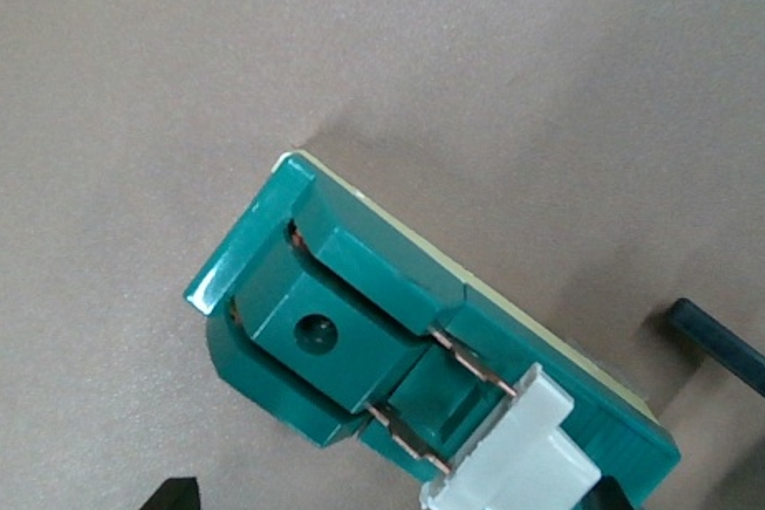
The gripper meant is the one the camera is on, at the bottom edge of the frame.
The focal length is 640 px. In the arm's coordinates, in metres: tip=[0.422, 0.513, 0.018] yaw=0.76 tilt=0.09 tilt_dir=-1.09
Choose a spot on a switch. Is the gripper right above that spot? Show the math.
Switch: pixel (398, 351)
Where the gripper would land: (395, 453)
Gap right in the image ≈ 0.004 m
Gap up in the image ≈ 0.047 m
Image right, in the arm's axes = (cos(yaw), sin(yaw)) = (cos(0.76), sin(0.76)) = (0.725, 0.689)
Image up, in the arm's axes = (-sin(yaw), cos(yaw)) = (-0.689, 0.725)
Move = gap right × image right + gap up × image up = 0.004 × (0.725, 0.689) + 0.047 × (-0.689, 0.725) = (-0.029, 0.037) m
Goal = tip + move = (0.422, 0.513) + (-0.029, 0.037) = (0.393, 0.550) m
Distance to move = √((-0.029)² + 0.037²) = 0.047 m
Lined up (within 0.02 m)? 0.047 ≥ 0.02, so no
